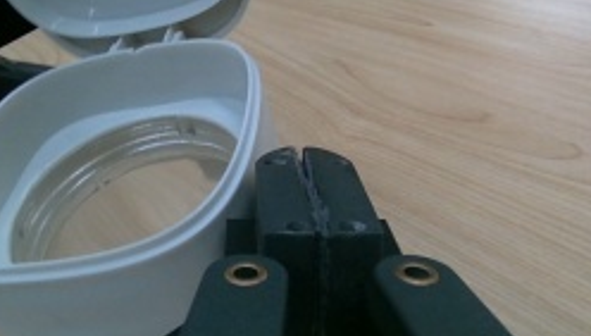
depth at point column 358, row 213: 9 cm.
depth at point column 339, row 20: 34 cm.
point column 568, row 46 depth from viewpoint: 27 cm.
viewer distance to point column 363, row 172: 23 cm.
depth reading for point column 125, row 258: 9 cm.
